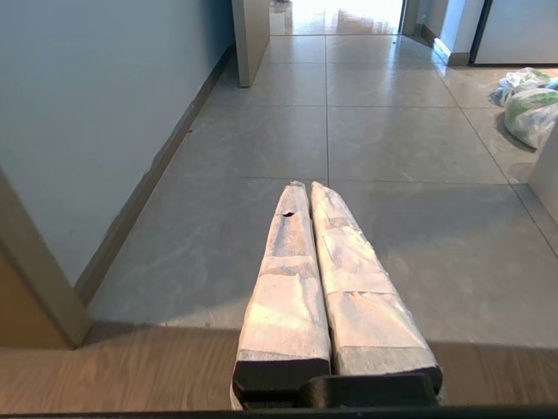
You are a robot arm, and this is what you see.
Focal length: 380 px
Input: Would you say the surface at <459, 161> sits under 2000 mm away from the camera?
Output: yes
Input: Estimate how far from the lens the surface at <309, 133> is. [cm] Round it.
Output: It's 159 cm away.
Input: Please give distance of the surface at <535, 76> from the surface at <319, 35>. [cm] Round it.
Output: I'd say 149 cm.
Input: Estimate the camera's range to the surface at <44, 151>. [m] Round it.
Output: Estimated at 0.77 m.
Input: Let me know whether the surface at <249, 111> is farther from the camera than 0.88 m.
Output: yes
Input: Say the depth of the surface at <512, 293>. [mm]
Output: Roughly 932 mm from the viewpoint.
